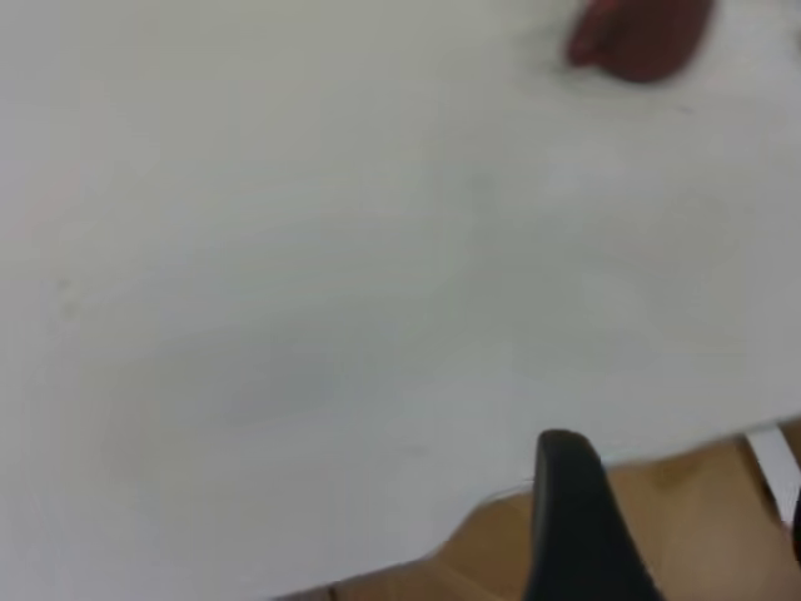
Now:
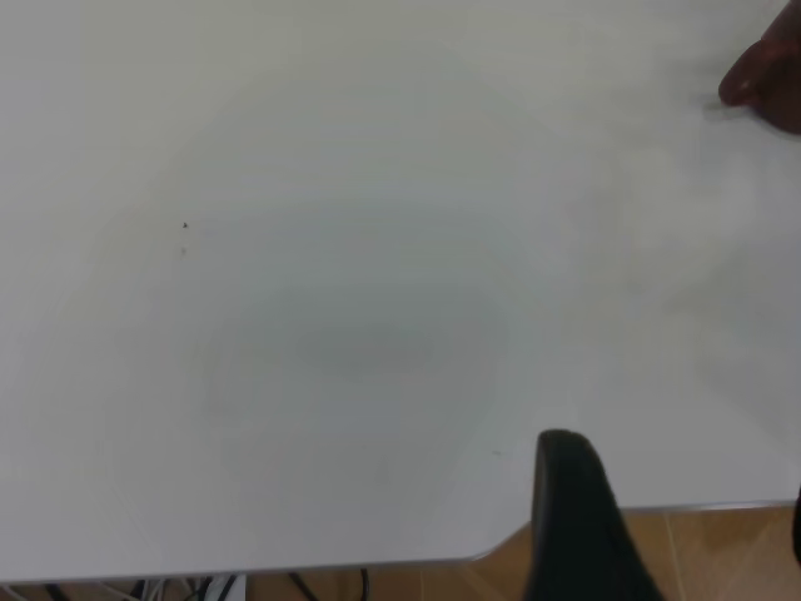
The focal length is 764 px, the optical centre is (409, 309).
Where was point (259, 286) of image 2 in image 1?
[147, 329]
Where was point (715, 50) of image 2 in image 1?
[555, 15]
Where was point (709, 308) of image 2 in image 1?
[593, 263]
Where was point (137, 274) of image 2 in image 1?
[15, 343]
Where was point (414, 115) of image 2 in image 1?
[276, 128]
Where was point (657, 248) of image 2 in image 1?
[535, 215]
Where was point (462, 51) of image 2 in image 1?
[312, 56]
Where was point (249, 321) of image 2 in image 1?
[143, 366]
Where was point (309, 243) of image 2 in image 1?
[192, 275]
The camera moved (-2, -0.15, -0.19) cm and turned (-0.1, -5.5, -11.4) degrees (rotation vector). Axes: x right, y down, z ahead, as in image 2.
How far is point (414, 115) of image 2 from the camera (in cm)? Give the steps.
Match in image 1: (276, 128)
Lens distortion: small
Corrected for the turn = (276, 128) rotated by (0.1, 5.5, 11.4) degrees = (388, 113)
Disparity in x = 388 − 414 = -26 px
Pixels from centre = 388 − 409 = -21 px
Depth = (focal length × move right − pixels from centre × move ahead) / disparity = (764 × (-2) − (-21) × (-0.19)) / (-26) = (-1528 − 3.99) / (-26) = -1531.99 / (-26) = 58.9 cm
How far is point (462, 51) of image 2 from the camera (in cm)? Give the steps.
Match in image 1: (312, 56)
Lens distortion: small
Corrected for the turn = (312, 56) rotated by (0.1, 5.5, 11.4) degrees = (437, 49)
Disparity in x = 437 − 462 = -25 px
Pixels from centre = 437 − 409 = 28 px
Depth = (focal length × move right − pixels from centre × move ahead) / disparity = (764 × (-2) − 28 × (-0.19)) / (-25) = (-1528 − (-5.32)) / (-25) = -1522.68 / (-25) = 60.9 cm
